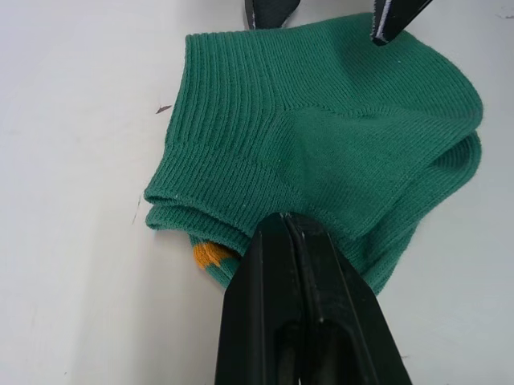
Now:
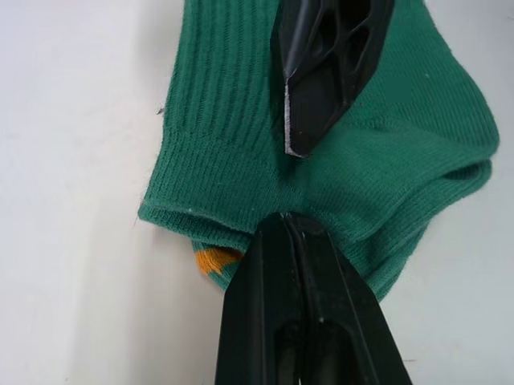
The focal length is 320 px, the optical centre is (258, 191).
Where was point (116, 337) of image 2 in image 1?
[117, 332]
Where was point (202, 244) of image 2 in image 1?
[202, 239]
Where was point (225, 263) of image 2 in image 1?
[224, 256]
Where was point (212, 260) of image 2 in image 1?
[211, 252]
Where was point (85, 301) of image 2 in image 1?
[86, 298]
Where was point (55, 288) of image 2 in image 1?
[56, 286]
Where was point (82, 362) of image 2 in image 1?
[84, 357]
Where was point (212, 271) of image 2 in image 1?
[209, 264]
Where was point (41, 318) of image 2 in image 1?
[43, 316]
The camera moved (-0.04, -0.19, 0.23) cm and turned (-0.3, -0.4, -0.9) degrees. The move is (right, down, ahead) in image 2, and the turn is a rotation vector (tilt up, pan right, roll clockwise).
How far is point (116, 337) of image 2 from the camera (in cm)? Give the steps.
In image 1: (117, 332)
Lens distortion: small
With the camera's turn undone = (117, 332) rotated by (0.3, 0.4, 0.9) degrees = (118, 327)
Shift in y = 327 − 337 = -10 px
Pixels from centre = 327 − 191 = 136 px
Depth = (focal length × move down − pixels from centre × move ahead) ÷ shift = (320 × (-0.19) − 136 × 0.23) ÷ (-10) = (-60.8 − 31.28) ÷ (-10) = -92.08 ÷ (-10) = 9.2 cm
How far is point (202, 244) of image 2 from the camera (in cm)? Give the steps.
In image 1: (202, 239)
Lens distortion: small
With the camera's turn undone = (202, 239) rotated by (0.3, 0.4, 0.9) degrees = (204, 236)
Shift in y = 236 − 244 = -8 px, too small to triangulate
Estimated depth ≈ 9.5 cm
